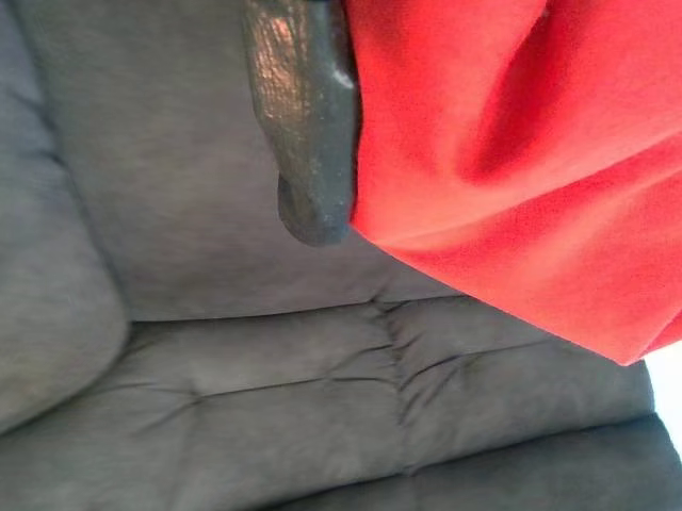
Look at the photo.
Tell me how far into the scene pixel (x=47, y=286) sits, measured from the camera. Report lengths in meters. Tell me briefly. The distance from the camera to pixel (x=47, y=286) is 0.441 meters.
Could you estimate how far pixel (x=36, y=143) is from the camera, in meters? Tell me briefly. The distance from the camera to pixel (x=36, y=143) is 0.356 meters.
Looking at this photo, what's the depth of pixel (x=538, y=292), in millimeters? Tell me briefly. Pixel (x=538, y=292) sits 96 millimeters from the camera.
